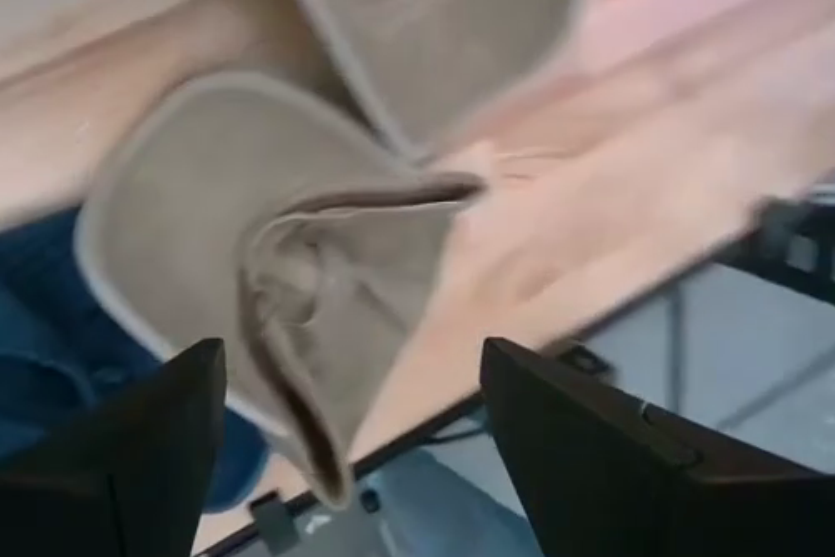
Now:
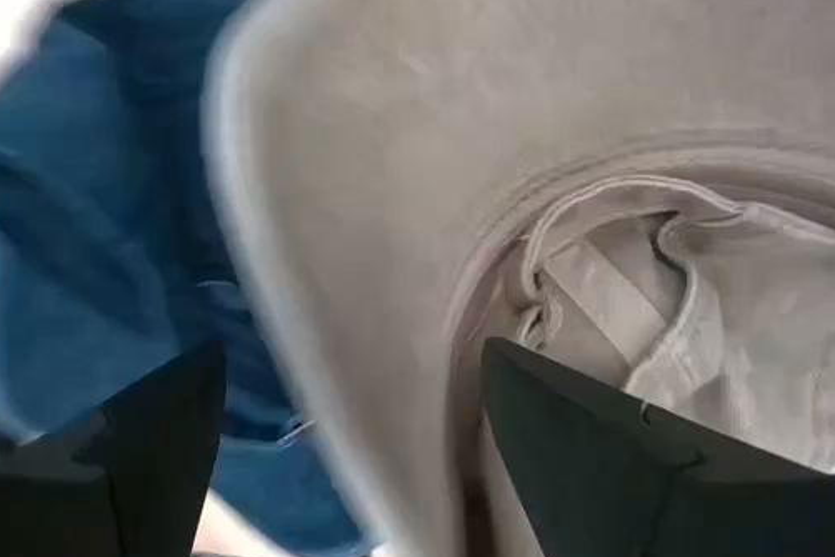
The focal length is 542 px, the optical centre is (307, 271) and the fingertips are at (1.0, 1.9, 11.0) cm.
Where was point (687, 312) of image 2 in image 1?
[328, 262]
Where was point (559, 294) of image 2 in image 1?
[274, 281]
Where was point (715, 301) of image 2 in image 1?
[339, 251]
